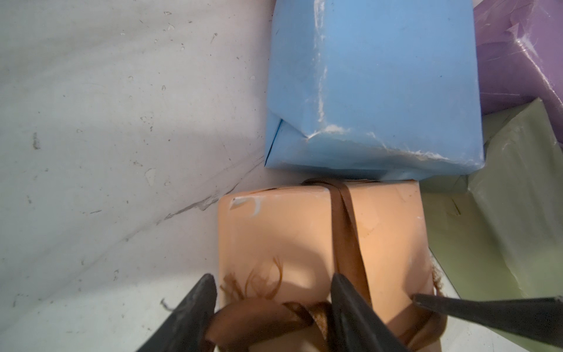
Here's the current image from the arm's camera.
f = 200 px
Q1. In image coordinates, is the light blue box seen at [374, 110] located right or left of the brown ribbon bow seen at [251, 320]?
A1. right

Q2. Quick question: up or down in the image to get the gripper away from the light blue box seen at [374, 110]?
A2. down

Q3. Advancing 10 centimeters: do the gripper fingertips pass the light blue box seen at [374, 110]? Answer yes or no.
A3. Yes

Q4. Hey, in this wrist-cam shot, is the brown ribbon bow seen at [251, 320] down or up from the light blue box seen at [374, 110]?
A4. down

